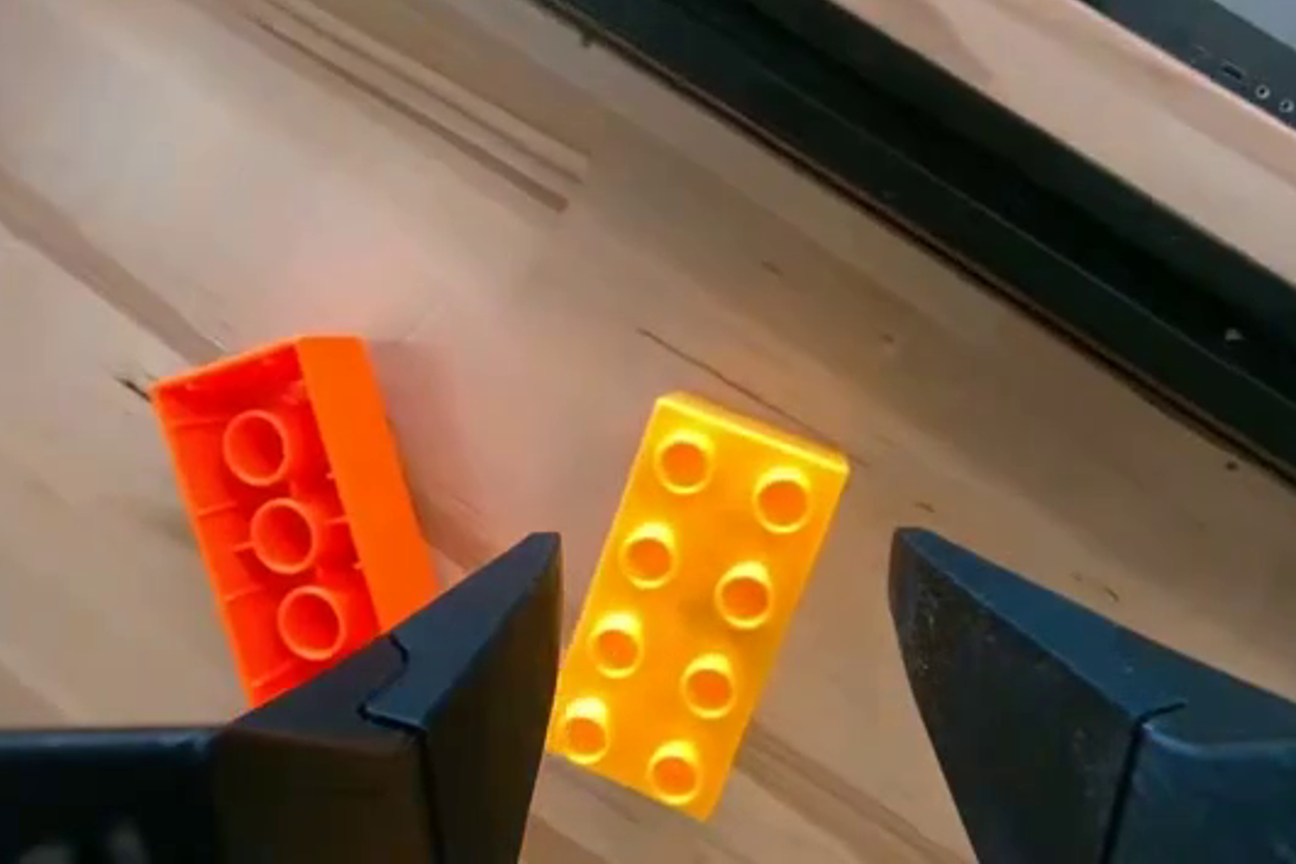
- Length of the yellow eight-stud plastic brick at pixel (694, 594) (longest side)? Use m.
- Approx. 0.063 m
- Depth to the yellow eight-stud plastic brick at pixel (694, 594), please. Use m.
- Approx. 0.127 m
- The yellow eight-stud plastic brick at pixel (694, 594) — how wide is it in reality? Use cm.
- Approx. 3.2 cm
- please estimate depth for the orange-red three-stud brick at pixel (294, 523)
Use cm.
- Approx. 13.9 cm
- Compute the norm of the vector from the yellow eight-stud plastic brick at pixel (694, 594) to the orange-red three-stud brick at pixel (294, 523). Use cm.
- Approx. 7.2 cm
